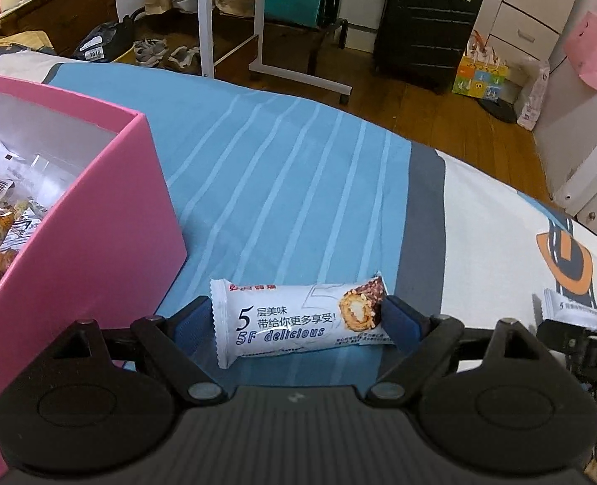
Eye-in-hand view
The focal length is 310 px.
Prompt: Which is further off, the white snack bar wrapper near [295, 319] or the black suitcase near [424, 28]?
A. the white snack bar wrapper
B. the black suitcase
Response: B.

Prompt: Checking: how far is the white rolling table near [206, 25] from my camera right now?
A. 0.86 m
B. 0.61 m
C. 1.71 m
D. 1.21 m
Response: B.

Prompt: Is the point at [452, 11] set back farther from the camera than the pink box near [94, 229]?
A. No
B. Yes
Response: B.

